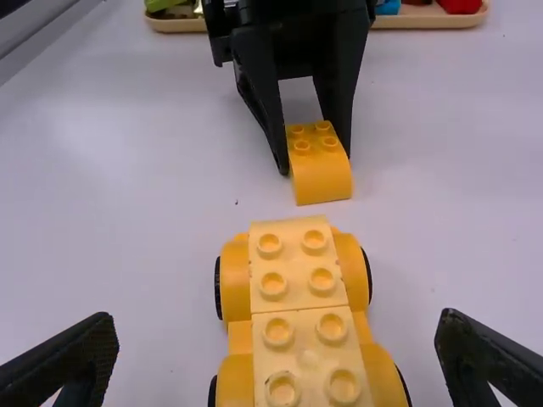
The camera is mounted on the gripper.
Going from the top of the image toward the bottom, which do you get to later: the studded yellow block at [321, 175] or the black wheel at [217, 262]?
the black wheel
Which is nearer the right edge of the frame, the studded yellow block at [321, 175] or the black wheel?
the studded yellow block
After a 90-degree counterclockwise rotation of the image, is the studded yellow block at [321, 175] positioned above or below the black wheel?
above
